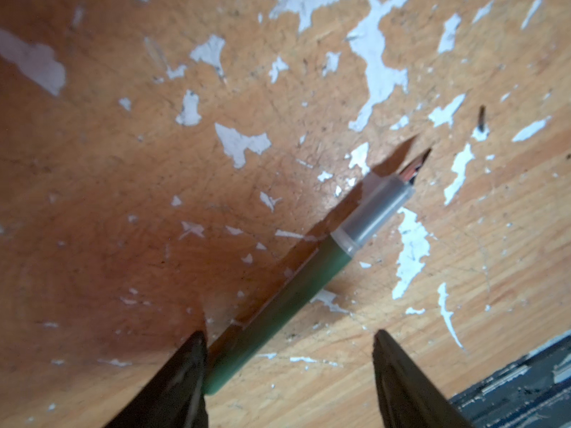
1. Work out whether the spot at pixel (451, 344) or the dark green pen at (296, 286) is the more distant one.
The spot at pixel (451, 344), it's more distant.
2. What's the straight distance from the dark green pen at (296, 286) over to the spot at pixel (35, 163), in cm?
I get 8.8 cm.
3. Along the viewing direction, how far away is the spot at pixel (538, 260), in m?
Maybe 0.122 m.
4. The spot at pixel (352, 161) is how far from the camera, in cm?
Roughly 8.5 cm from the viewpoint.
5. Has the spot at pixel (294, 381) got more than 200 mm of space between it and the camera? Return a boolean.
false
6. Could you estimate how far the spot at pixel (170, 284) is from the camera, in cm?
Its depth is about 9.0 cm.
